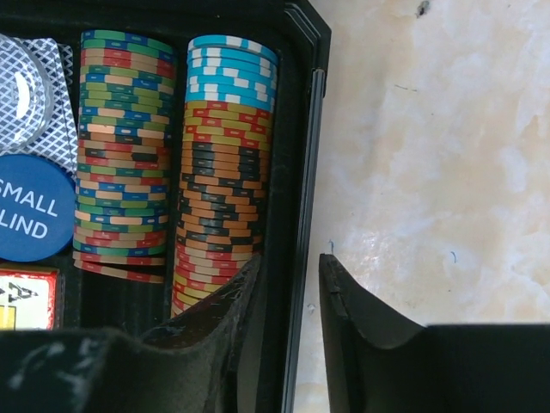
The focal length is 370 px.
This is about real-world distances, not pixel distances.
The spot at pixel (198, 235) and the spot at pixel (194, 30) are 3.3 in apart.
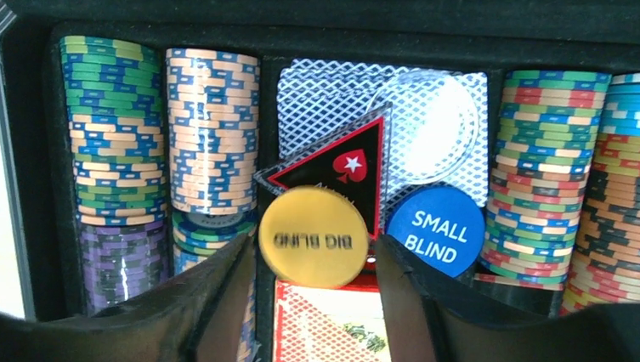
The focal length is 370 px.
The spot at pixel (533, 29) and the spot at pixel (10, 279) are 12.0 in apart.
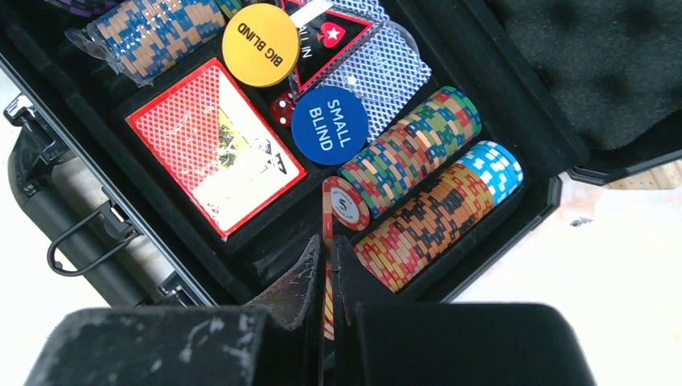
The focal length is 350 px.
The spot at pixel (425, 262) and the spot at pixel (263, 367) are 7.6 in apart.
